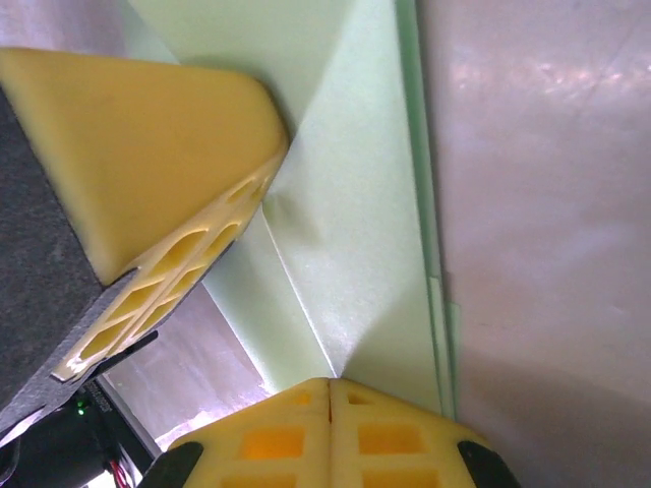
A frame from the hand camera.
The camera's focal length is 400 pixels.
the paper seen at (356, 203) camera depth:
0.07m.
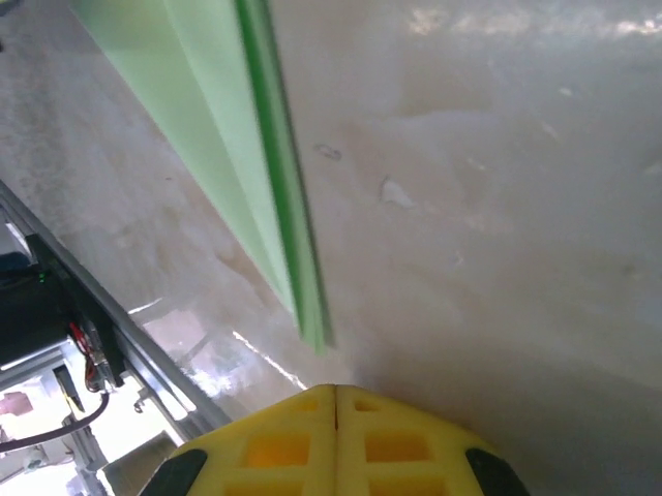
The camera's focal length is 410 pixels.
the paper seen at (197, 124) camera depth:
0.11m.
